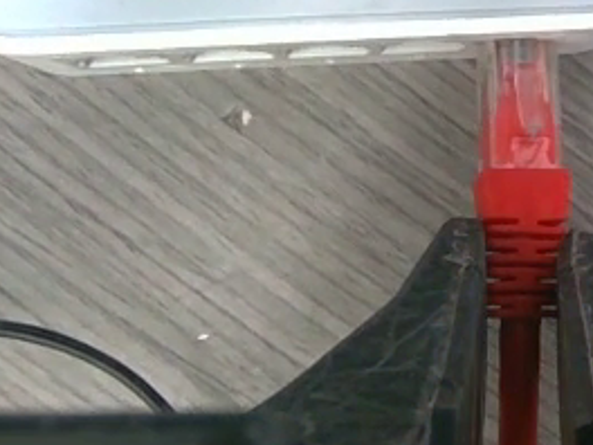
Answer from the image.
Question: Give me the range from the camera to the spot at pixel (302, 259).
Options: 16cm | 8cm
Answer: 16cm

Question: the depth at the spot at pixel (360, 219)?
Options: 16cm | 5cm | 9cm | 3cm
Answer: 16cm

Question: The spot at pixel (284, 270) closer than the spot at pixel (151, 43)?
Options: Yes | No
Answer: No

